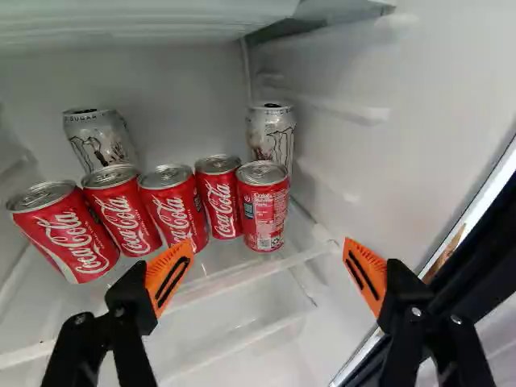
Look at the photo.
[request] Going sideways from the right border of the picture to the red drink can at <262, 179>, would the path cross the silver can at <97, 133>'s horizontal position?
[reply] no
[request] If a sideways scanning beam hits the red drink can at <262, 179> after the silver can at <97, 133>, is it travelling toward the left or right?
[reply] right
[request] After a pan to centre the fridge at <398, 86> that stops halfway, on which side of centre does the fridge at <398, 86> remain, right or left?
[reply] right
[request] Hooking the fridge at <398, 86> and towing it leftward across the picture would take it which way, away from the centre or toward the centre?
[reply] toward the centre
